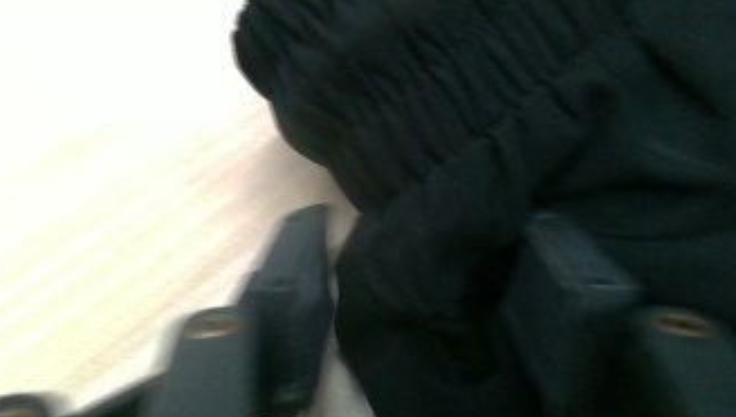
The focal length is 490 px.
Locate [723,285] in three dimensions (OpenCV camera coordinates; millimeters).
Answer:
(73, 16, 98)

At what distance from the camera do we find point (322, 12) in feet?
0.34

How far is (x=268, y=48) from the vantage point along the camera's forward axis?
112 mm

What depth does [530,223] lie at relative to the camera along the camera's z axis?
9.6cm

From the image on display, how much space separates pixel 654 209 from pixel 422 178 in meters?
0.06

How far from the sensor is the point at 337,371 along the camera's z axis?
10.9 cm

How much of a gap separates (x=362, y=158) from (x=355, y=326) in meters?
0.04

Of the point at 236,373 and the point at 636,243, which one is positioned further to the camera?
the point at 636,243

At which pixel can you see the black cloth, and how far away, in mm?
(571,113), 102 mm

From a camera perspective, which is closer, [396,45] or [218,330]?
[218,330]

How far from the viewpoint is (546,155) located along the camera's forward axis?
10.0 cm

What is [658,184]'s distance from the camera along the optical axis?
109 millimetres

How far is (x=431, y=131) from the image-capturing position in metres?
0.10

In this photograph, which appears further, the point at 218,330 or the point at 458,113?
the point at 458,113

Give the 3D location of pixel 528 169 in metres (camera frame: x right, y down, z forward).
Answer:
(0.033, -0.008, 0.099)

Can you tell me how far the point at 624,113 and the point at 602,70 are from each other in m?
0.01

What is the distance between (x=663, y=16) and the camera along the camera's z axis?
10.5cm

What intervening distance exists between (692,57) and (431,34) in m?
0.06
